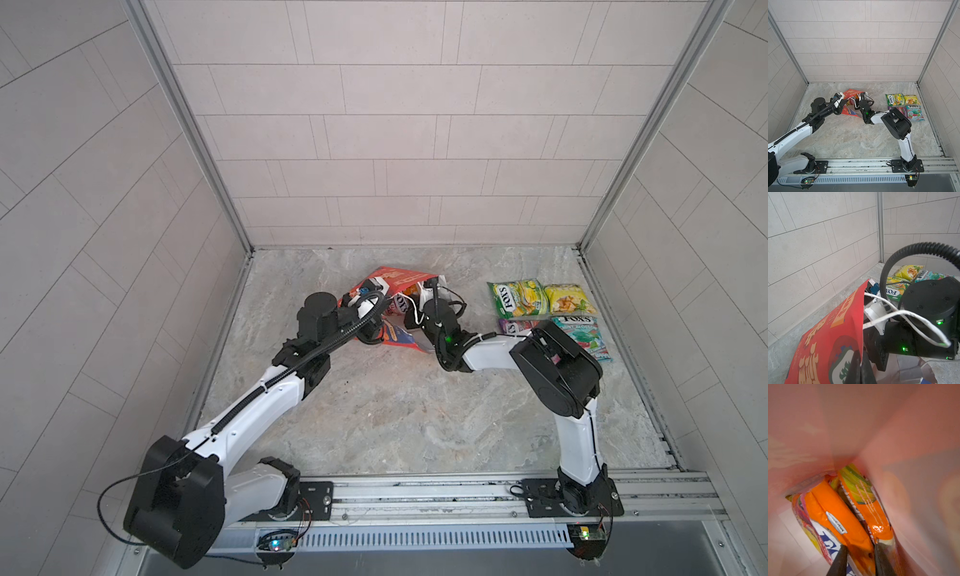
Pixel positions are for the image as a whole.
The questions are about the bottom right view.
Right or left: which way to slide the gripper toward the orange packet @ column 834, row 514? I'm going with left.
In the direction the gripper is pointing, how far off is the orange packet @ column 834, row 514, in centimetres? Still 1.5 centimetres.
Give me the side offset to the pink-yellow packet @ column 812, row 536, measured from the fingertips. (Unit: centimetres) Probably 4.4 centimetres left.
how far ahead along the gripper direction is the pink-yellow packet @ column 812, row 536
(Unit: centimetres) Roughly 1.6 centimetres.
